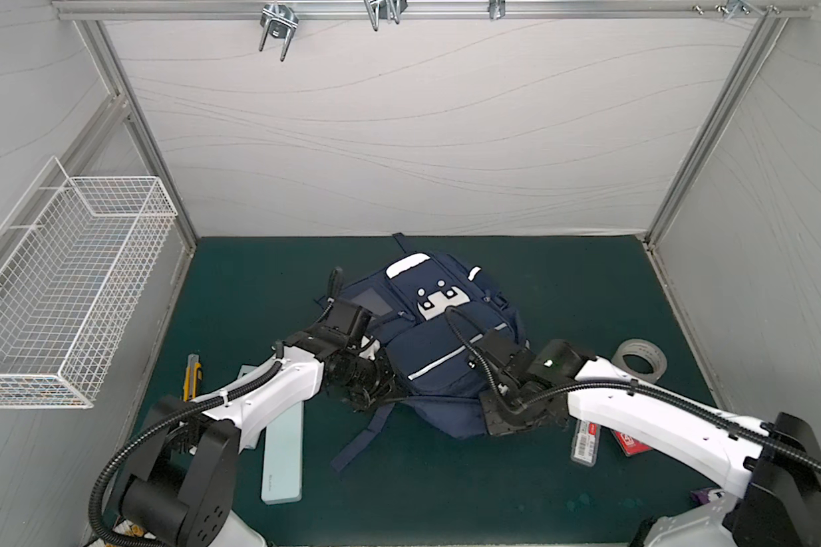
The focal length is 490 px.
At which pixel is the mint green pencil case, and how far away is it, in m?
(283, 476), 0.839 m
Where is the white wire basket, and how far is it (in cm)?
(88, 248), 78.0 cm
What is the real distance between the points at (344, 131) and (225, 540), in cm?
79.4
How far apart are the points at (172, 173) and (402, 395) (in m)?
0.735
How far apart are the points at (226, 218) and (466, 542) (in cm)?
90.5
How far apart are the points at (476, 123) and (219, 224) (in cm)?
68.7
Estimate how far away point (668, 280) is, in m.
1.233
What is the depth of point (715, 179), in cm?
106.7
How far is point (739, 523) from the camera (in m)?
0.456
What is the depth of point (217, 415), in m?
0.481
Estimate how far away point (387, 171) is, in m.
1.121
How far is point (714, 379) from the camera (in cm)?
104.9
